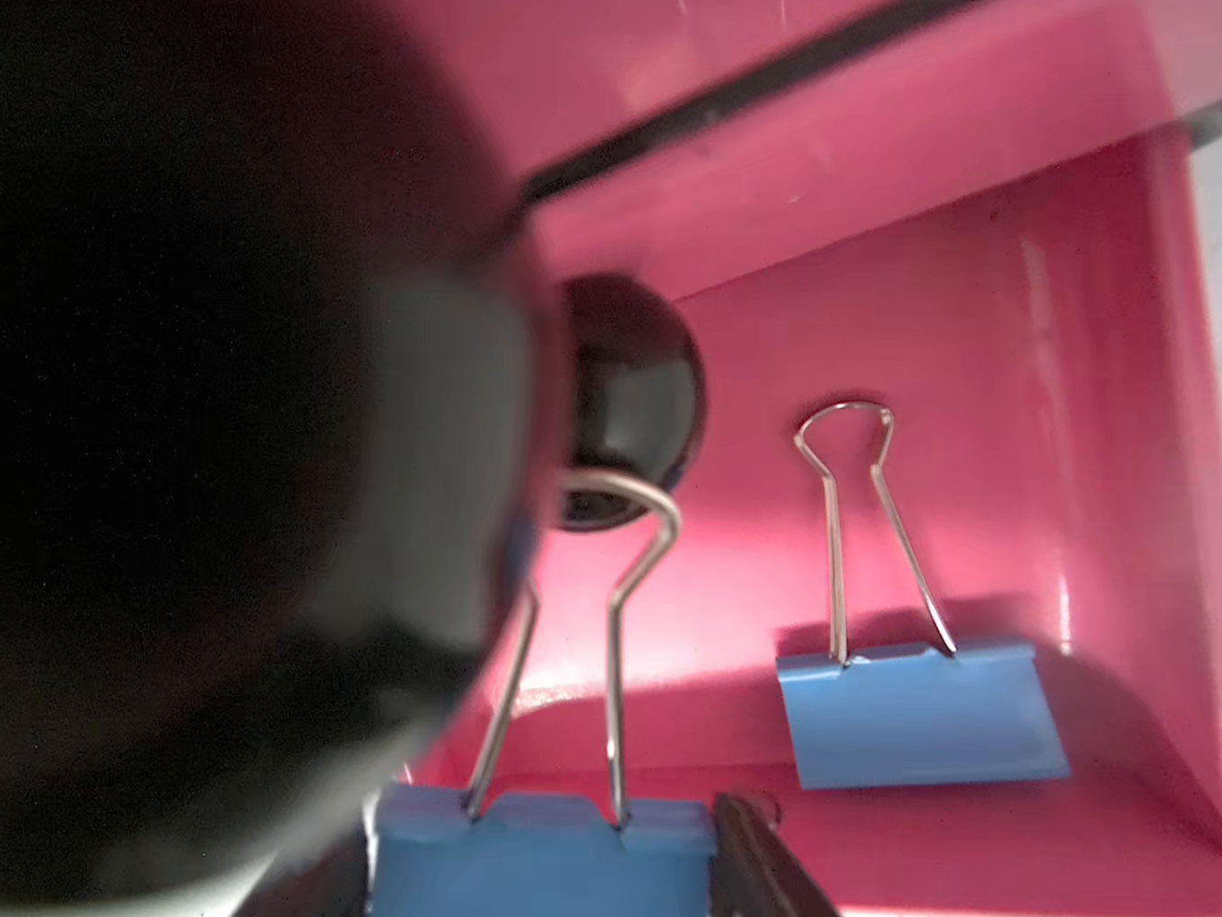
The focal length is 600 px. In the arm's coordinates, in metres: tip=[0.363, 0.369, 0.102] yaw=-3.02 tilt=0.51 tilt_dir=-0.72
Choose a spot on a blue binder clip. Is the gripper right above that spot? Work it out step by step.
Blue binder clip: pixel (909, 713)
Spot straight below the gripper: (646, 650)
Error right in the image: about 0.063 m
Error up in the image: about -0.002 m
Image right, in the arm's axes = (cos(yaw), sin(yaw)) = (cos(-3.02), sin(-3.02)) = (-0.993, -0.121)
Image up, in the arm's axes = (-sin(yaw), cos(yaw)) = (0.121, -0.993)
Move = error right * image right + error up * image up = 0.063 * (-0.993, -0.121) + (-0.002) * (0.121, -0.993) = (-0.063, -0.006) m
Goal = tip + move = (0.363, 0.369) + (-0.063, -0.006) = (0.300, 0.363) m
Distance to move = sqrt((-0.063)^2 + (-0.006)^2) = 0.063 m
Lined up (within 0.02 m)? 0.063 >= 0.02, so no
